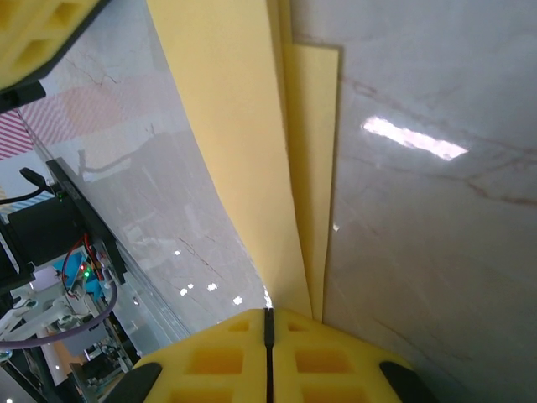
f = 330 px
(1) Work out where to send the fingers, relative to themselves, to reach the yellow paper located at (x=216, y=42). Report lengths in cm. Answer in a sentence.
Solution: That's 1.0cm left, 7.2cm up and 0.1cm back.
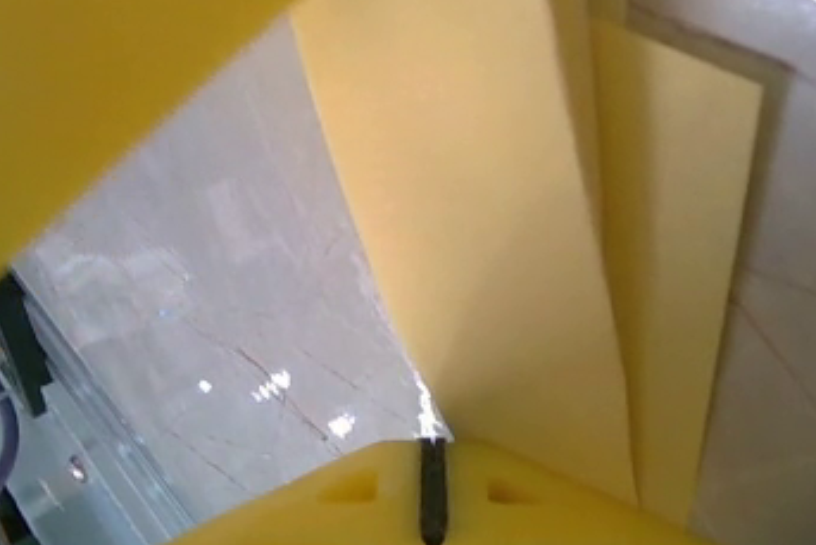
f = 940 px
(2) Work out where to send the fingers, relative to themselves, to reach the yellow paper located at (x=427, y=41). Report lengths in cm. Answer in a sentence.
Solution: That's 0.1cm left, 5.0cm up and 0.6cm back.
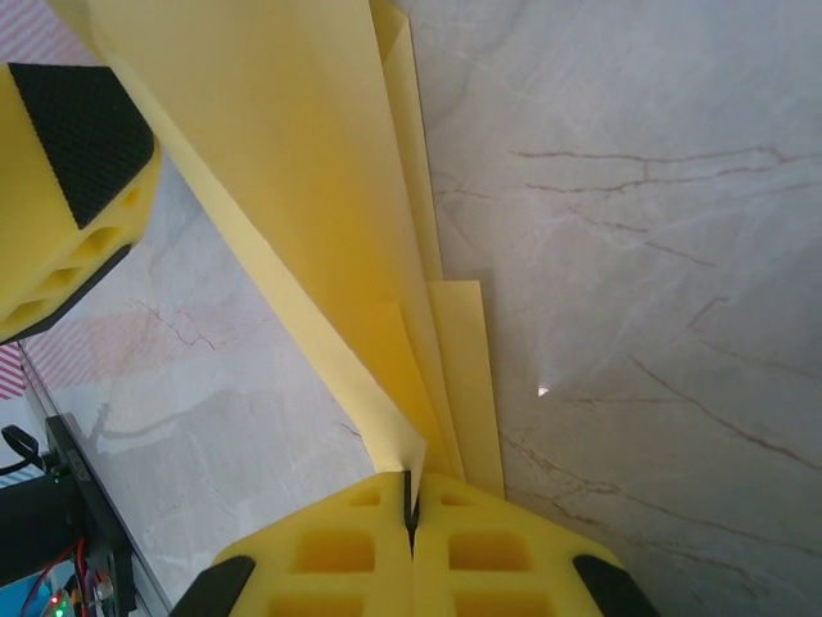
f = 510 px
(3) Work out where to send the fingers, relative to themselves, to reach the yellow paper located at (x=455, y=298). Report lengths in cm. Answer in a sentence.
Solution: That's 0.7cm right, 3.8cm up and 0.6cm forward.
